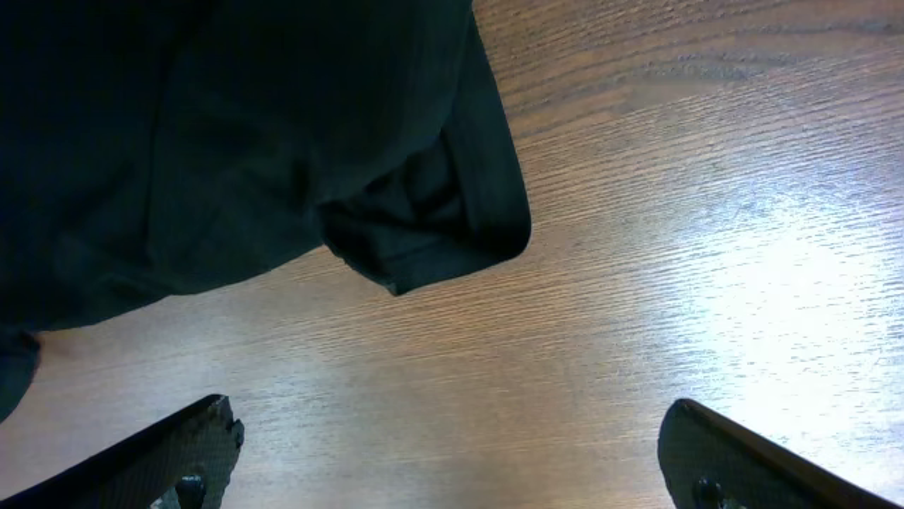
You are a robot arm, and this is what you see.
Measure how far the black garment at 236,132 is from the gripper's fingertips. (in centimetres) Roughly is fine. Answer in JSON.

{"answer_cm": 17}

